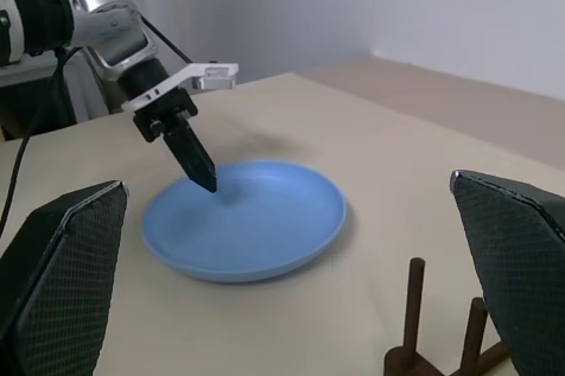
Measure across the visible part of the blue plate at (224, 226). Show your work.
Real span ~ 18.6 cm
Edges: (146, 242), (345, 202)
Span in the image = sqrt((345 - 146)**2 + (242 - 202)**2) = 203 px
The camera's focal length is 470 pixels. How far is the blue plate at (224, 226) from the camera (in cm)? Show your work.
Distance from the camera = focal length * real span / span in the image = 470 * 18.6 / 203 = 43.1 cm
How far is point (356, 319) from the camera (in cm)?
33.0
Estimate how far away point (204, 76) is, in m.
0.488
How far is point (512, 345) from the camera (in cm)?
8.1
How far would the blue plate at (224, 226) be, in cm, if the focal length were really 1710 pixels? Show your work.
Distance from the camera = focal length * real span / span in the image = 1710 * 18.6 / 203 = 156.7 cm
